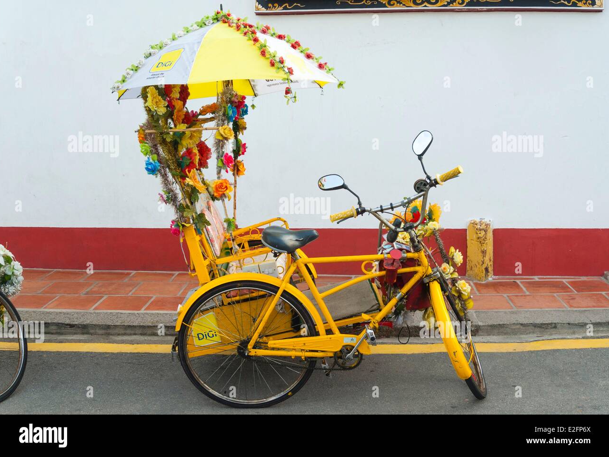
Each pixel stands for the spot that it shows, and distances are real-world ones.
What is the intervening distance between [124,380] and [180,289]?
169 centimetres

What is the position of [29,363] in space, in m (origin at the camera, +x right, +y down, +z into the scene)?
(-1.93, 0.95, 4.35)

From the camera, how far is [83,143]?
240 inches

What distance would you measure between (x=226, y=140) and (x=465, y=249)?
2941 mm

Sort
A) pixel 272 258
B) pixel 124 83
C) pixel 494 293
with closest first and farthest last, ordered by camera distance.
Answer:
pixel 124 83
pixel 272 258
pixel 494 293

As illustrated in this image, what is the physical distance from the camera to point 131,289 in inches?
223

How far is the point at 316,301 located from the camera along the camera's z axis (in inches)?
148

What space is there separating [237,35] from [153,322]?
93.3 inches

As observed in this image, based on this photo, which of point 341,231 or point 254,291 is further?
point 341,231

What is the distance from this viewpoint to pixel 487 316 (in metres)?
4.90

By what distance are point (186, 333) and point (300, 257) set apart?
2.68ft

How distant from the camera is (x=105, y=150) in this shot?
240 inches

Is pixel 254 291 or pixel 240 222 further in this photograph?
pixel 240 222

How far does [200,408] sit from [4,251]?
161 cm

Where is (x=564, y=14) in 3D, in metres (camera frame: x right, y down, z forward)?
(2.36, -1.94, 5.62)

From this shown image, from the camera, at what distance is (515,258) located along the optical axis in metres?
5.91

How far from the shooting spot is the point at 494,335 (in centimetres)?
477

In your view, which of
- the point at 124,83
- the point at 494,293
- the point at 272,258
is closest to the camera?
the point at 124,83

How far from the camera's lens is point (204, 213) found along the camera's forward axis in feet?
13.2

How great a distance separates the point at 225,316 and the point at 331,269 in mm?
2418

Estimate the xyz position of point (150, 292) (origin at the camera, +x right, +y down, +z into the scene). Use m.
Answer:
(-1.39, 0.58, 5.60)

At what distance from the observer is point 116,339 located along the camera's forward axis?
482 cm
